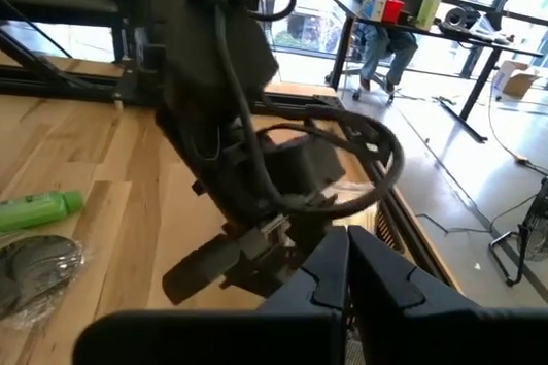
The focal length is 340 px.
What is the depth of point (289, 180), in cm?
23.3
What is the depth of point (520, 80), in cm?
389.2
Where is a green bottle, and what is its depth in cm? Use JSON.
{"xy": [32, 210], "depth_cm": 35.2}
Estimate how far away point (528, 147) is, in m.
3.094
